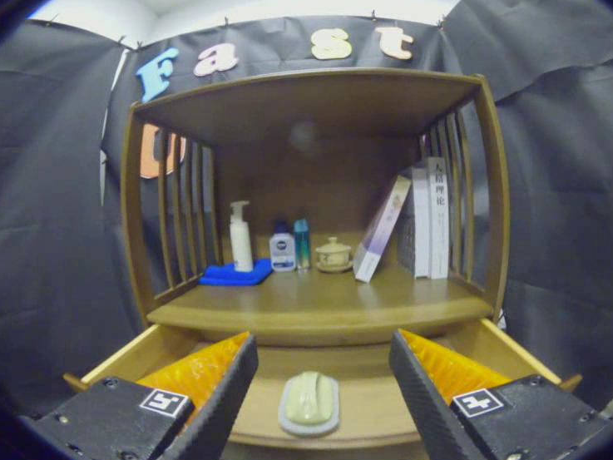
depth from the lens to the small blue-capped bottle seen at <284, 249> 66 cm
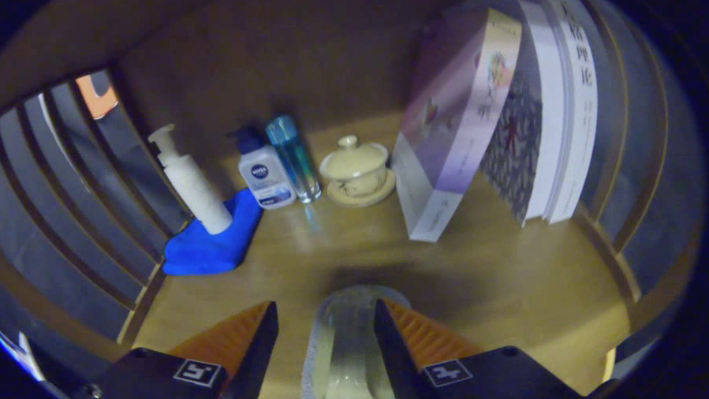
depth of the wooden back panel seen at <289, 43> 25 cm
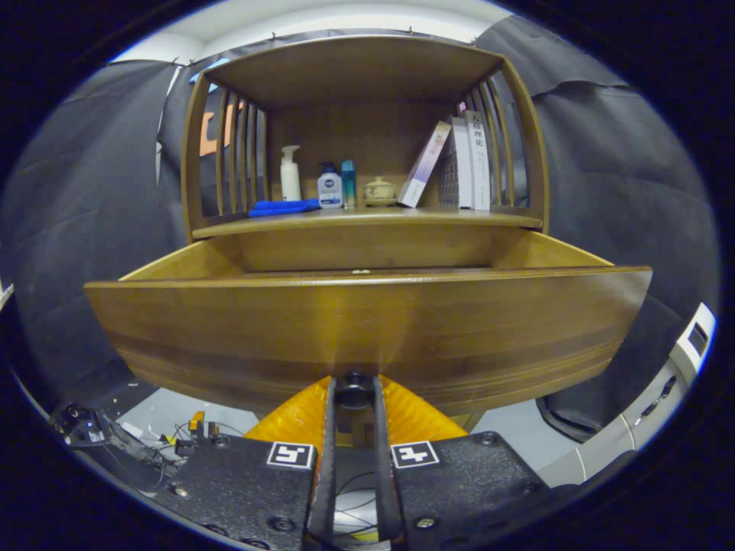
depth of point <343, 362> 14 cm
